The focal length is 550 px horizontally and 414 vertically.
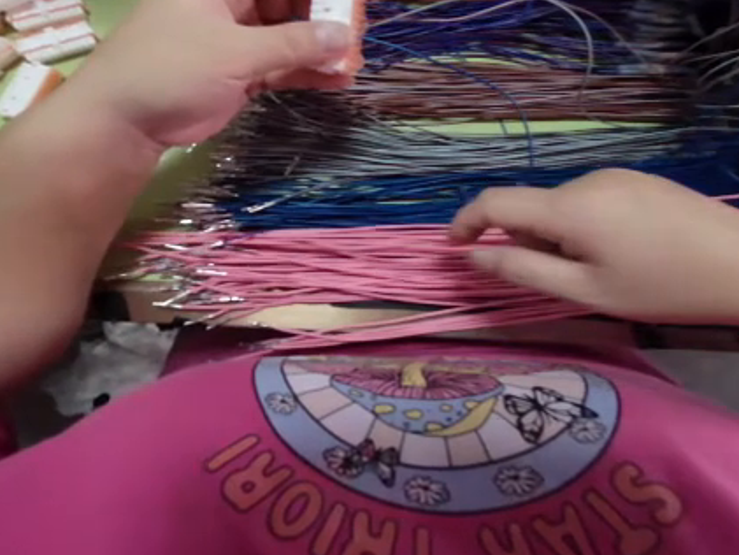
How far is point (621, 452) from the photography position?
194 mm

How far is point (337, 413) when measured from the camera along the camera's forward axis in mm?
207

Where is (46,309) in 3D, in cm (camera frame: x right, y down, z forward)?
(-14.7, 1.9, 24.6)

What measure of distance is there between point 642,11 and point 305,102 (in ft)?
0.69

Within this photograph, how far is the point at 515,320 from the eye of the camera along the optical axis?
12.08 inches

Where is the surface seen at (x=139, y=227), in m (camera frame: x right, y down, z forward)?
(-0.126, -0.036, 0.289)

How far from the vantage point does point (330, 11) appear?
20.3cm

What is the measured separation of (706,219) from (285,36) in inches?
6.80

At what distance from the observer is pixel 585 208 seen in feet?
0.66

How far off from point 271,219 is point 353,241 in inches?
1.84

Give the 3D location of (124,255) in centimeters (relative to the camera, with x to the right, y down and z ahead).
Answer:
(-13.2, -1.6, 28.9)

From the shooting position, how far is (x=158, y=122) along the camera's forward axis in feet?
0.65

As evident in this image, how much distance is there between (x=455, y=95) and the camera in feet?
1.03

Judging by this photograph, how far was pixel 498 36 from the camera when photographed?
318 millimetres

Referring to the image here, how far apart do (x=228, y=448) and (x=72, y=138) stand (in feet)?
0.52

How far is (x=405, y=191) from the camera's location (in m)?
0.31
